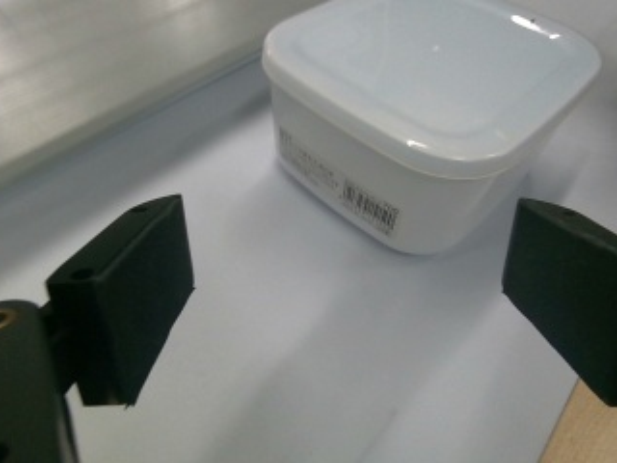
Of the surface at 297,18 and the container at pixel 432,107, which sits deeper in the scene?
The surface at 297,18 is deeper.
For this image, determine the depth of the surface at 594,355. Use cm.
7.5 centimeters or so.
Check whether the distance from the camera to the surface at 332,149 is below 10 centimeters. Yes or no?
No.
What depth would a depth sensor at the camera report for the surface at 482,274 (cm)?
Approximately 18.1 centimeters.
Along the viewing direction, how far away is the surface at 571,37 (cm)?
Around 18.0 centimeters.
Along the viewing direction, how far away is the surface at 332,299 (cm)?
The camera is 17.0 centimeters from the surface at 332,299.
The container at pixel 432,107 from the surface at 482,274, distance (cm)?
7.9 centimeters
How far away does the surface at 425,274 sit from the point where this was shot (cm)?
I'd say 17.9 centimeters.
